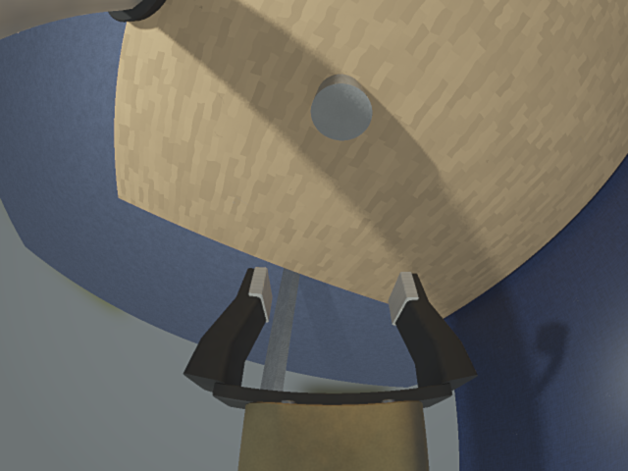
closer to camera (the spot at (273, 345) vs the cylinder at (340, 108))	cylinder at (340, 108)
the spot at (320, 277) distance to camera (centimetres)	41.6
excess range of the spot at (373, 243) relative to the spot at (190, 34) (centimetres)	18.1
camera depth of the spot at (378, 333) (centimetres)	257.1
